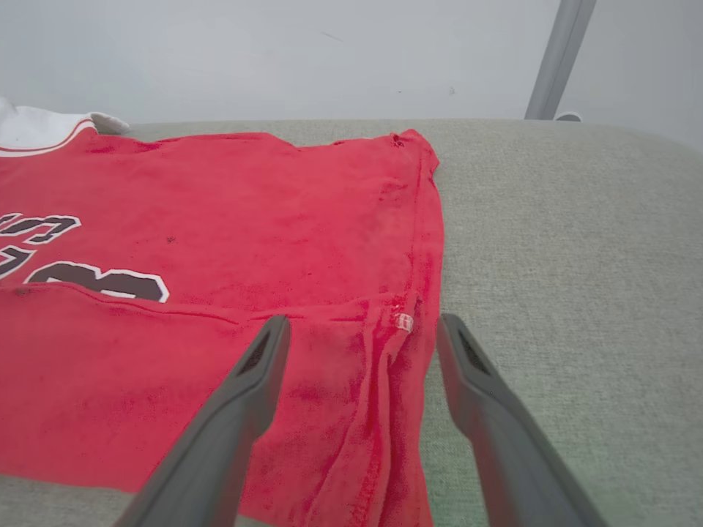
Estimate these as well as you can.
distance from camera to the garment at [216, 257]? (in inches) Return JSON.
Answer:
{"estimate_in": 8.1}
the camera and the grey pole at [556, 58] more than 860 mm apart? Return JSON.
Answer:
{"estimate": false}
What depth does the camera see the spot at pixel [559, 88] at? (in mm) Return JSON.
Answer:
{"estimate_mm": 460}
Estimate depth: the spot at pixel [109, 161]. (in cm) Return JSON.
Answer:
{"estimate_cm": 26.8}
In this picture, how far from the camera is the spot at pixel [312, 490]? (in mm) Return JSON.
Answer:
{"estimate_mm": 132}
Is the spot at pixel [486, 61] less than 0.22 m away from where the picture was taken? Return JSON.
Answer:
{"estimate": false}
